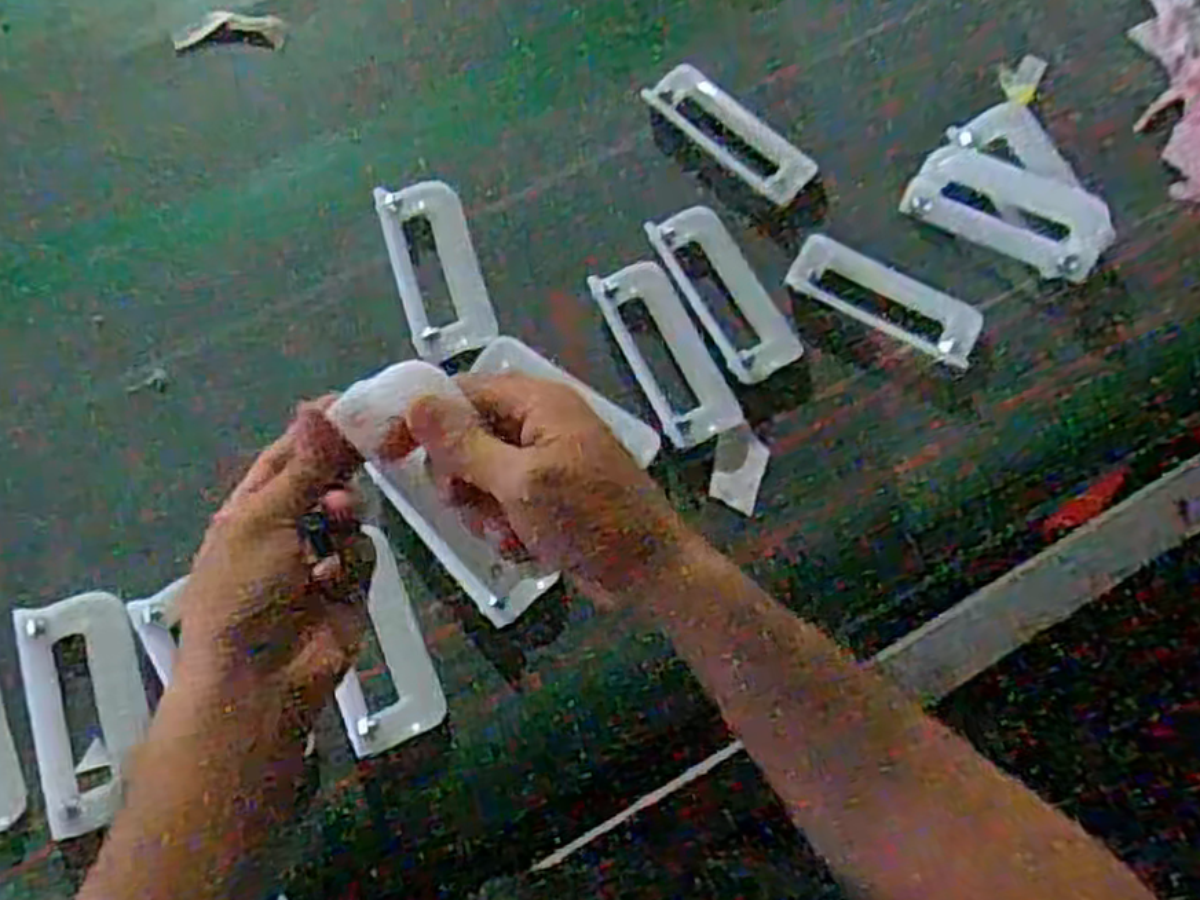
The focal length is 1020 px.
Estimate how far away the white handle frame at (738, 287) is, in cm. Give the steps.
Edge pixels: (678, 212), (775, 372)
True size ≈ 11.9 cm
Apparent size = √((775 - 678)² + (372 - 212)²) = 187 px
Depth = focal length · true size / apparent size = 1020 · 11.9 / 187 = 64.9 cm
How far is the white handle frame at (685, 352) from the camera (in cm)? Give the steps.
Edge pixels: (621, 268), (711, 439)
True size ≈ 12.0 cm
Apparent size = √((711 - 621)² + (439 - 268)²) = 193 px
Depth = focal length · true size / apparent size = 1020 · 12.0 / 193 = 63.4 cm
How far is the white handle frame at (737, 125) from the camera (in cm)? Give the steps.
Edge pixels: (659, 80), (802, 191)
True size ≈ 12.2 cm
Apparent size = √((802 - 659)² + (191 - 80)²) = 181 px
Depth = focal length · true size / apparent size = 1020 · 12.2 / 181 = 68.8 cm
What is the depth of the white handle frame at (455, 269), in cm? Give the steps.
Edge pixels: (413, 184), (460, 354)
True size ≈ 11.2 cm
Apparent size = √((460 - 413)² + (354 - 184)²) = 176 px
Depth = focal length · true size / apparent size = 1020 · 11.2 / 176 = 64.9 cm
